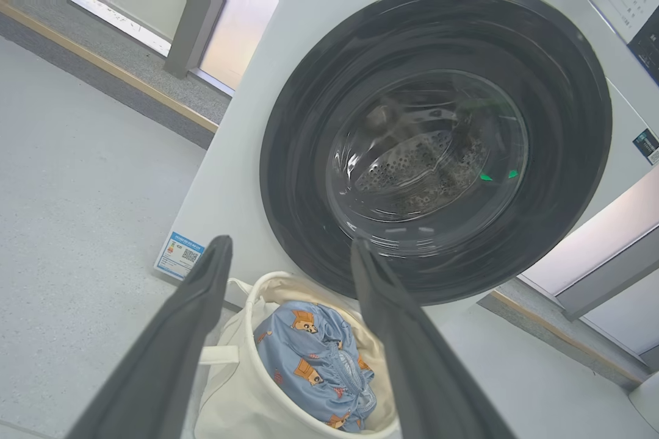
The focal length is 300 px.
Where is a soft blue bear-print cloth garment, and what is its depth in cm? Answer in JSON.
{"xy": [315, 371], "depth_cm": 47.5}
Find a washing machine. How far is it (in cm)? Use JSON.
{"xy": [443, 124], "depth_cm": 46.4}
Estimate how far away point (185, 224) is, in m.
0.566
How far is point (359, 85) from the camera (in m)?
0.411
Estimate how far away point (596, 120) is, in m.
0.378
